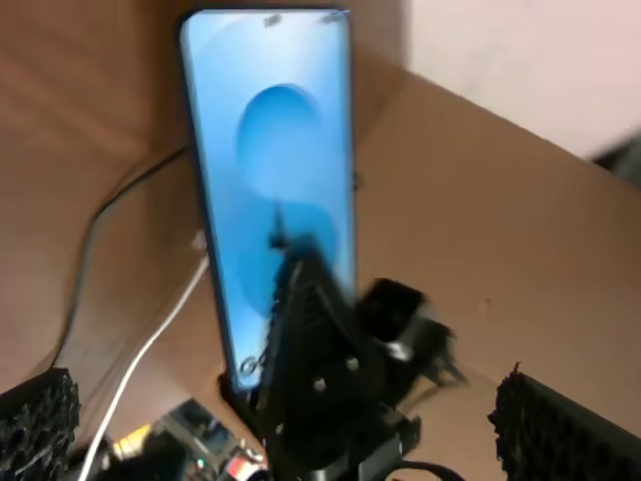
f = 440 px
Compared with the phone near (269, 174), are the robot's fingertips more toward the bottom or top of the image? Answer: Bottom
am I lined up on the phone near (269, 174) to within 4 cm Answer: Yes
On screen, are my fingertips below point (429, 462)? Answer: No
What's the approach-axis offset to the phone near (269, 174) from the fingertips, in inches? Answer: 4.1 in
